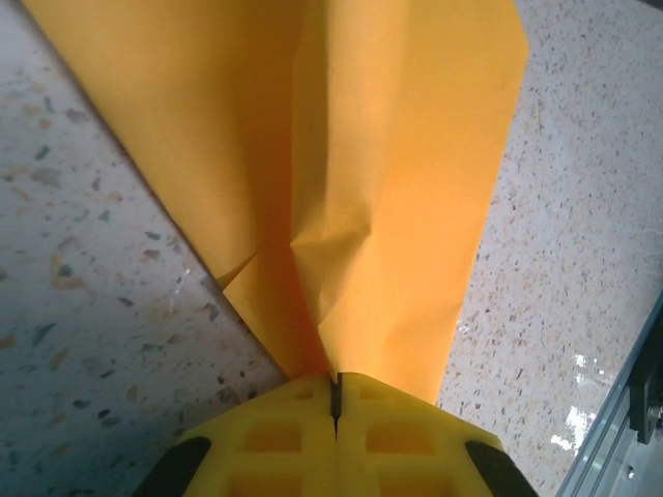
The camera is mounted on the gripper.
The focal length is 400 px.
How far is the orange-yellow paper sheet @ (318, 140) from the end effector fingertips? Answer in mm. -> Something like 57 millimeters.
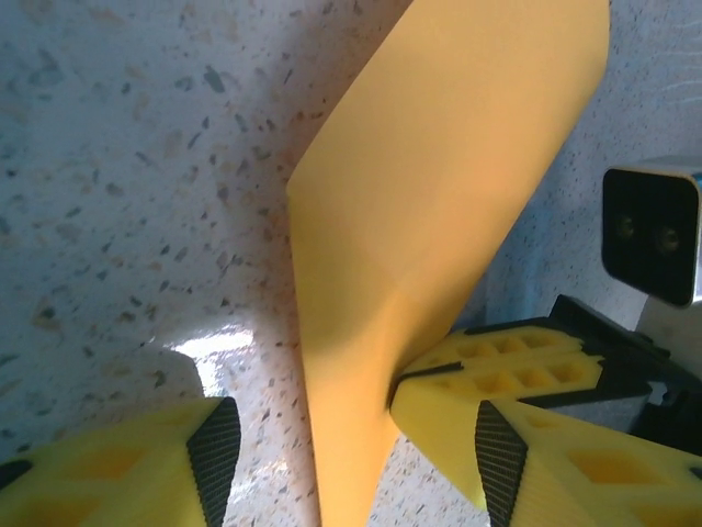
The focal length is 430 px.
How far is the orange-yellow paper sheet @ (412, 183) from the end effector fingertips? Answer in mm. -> Something like 63 millimeters.
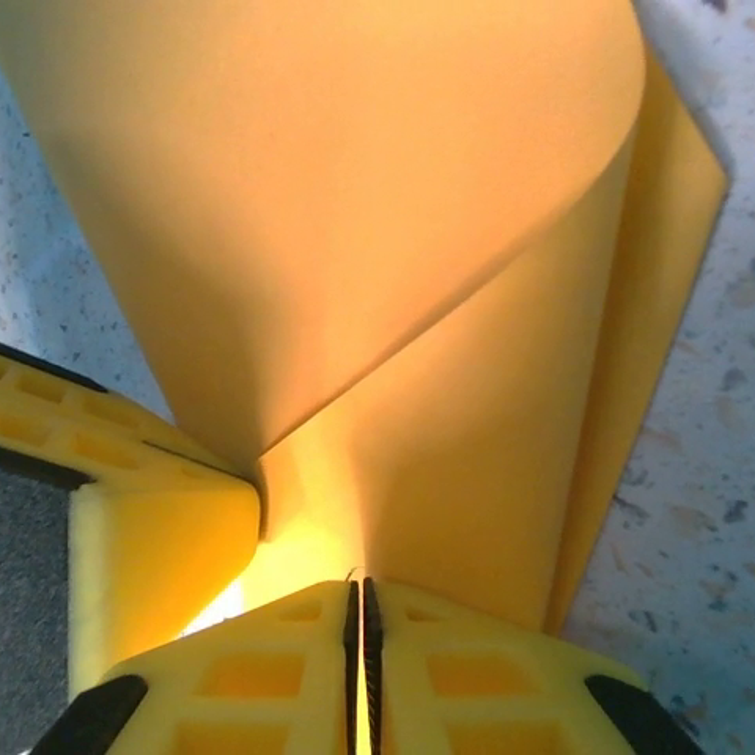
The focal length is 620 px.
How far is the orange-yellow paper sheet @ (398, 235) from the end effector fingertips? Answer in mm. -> Something like 56 millimeters.
